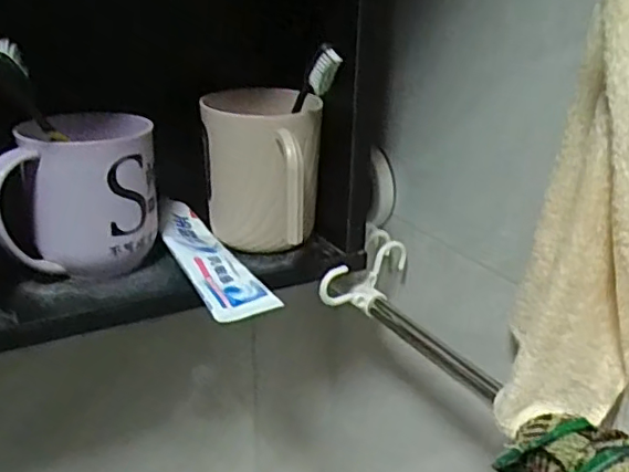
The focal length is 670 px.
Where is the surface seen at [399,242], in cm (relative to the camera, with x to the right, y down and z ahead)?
(6.8, 0.5, 53.0)

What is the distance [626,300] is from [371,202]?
0.25 metres

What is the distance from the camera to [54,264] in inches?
16.66

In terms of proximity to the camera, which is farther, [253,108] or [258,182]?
[253,108]

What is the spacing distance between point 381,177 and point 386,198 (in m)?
0.02

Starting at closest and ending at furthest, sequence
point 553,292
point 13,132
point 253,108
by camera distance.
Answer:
point 553,292
point 13,132
point 253,108

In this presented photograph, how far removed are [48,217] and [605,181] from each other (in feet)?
1.06

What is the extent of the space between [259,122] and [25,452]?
0.37 meters

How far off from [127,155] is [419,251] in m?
0.25

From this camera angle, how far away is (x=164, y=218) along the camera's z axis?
0.49 metres

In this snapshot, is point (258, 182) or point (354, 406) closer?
point (258, 182)

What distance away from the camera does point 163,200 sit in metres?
0.50

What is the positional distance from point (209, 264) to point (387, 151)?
0.611ft

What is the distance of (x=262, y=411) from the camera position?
672 mm

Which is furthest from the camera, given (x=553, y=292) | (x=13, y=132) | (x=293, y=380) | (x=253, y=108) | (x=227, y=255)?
(x=293, y=380)

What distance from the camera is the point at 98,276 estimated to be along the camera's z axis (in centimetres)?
43.1

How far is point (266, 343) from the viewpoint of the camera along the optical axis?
640mm

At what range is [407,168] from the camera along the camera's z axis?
1.762 ft

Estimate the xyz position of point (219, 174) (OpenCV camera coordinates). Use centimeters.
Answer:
(-6.7, -4.3, 46.9)

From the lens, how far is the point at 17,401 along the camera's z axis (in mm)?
551

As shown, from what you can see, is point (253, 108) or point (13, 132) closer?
point (13, 132)

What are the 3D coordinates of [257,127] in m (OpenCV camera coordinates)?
(-0.038, -0.071, 0.437)

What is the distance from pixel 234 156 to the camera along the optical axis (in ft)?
1.49
